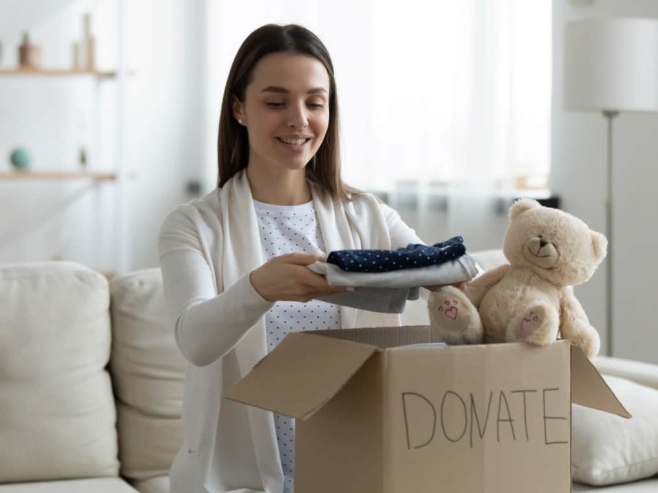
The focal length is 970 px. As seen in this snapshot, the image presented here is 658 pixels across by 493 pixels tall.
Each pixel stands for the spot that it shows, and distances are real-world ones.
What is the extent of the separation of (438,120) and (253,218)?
2544mm

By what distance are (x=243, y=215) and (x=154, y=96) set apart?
407 cm

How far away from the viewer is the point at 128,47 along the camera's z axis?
526 cm

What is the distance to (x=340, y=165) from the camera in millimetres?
1531

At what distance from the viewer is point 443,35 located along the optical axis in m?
3.79

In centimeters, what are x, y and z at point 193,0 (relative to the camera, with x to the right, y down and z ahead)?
(-75, -136, 537)

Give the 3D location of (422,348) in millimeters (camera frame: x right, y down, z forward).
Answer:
(86, 95, 908)

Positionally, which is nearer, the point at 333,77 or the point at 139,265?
the point at 333,77

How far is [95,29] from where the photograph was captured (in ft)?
17.0

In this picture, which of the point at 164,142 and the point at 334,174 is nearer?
the point at 334,174

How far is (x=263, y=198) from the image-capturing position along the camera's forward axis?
1477 millimetres

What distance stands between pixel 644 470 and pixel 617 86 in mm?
1338

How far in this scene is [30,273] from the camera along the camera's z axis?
187 centimetres

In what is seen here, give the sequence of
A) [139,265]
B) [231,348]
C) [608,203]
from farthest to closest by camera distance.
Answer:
[139,265] → [608,203] → [231,348]

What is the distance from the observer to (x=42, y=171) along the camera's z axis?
510cm

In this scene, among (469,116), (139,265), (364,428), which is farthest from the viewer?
(139,265)

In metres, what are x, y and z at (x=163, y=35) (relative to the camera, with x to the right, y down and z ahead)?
(-0.91, -1.16, 5.33)

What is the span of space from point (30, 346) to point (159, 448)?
32 cm

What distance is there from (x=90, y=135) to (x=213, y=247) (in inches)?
156

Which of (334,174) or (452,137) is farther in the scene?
(452,137)

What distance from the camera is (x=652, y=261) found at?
10.5 feet

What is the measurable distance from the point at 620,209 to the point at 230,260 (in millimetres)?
2240

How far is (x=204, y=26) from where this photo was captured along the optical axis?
17.3ft
